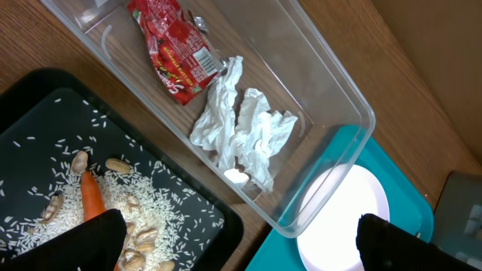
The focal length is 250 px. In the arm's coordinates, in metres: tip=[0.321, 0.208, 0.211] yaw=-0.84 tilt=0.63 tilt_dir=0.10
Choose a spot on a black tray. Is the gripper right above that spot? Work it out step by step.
Black tray: pixel (31, 112)
Going straight down, the gripper lands at: (169, 170)
Error right in the picture ≈ -0.137 m
Error up in the picture ≈ 0.063 m
Picture right, in the arm's axes = (cos(yaw), sin(yaw)) = (cos(-0.84), sin(-0.84)) = (0.667, -0.745)
Picture up, in the arm's axes = (-sin(yaw), cos(yaw)) = (0.745, 0.667)
Move = error right × picture right + error up × picture up = -0.137 × (0.667, -0.745) + 0.063 × (0.745, 0.667) = (-0.044, 0.144) m
New position = tip + move = (0.321, 0.208) + (-0.044, 0.144) = (0.277, 0.352) m
Distance to move = √((-0.044)² + 0.144²) = 0.151 m
Lined up (within 0.02 m)? 0.151 ≥ 0.02, so no
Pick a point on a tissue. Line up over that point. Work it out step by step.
Tissue: pixel (213, 131)
Going straight down, the gripper lands at: (169, 170)
Error right in the picture ≈ 0.048 m
Error up in the picture ≈ 0.049 m
Picture right, in the arm's axes = (cos(yaw), sin(yaw)) = (cos(-0.84), sin(-0.84)) = (0.667, -0.745)
Picture up, in the arm's axes = (-sin(yaw), cos(yaw)) = (0.745, 0.667)
Move = error right × picture right + error up × picture up = 0.048 × (0.667, -0.745) + 0.049 × (0.745, 0.667) = (0.069, -0.003) m
New position = tip + move = (0.321, 0.208) + (0.069, -0.003) = (0.390, 0.205) m
Distance to move = √(0.069² + (-0.003)²) = 0.069 m
Lined up before moving (within 0.02 m)? 0.069 ≥ 0.02, so no
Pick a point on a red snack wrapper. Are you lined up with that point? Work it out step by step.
Red snack wrapper: pixel (181, 57)
Going straight down, the gripper lands at: (169, 170)
Error right in the picture ≈ 0.008 m
Error up in the picture ≈ 0.131 m
Picture right, in the arm's axes = (cos(yaw), sin(yaw)) = (cos(-0.84), sin(-0.84)) = (0.667, -0.745)
Picture up, in the arm's axes = (-sin(yaw), cos(yaw)) = (0.745, 0.667)
Move = error right × picture right + error up × picture up = 0.008 × (0.667, -0.745) + 0.131 × (0.745, 0.667) = (0.103, 0.081) m
New position = tip + move = (0.321, 0.208) + (0.103, 0.081) = (0.424, 0.289) m
Distance to move = √(0.103² + 0.081²) = 0.131 m
Lined up (within 0.02 m)? 0.131 ≥ 0.02, so no
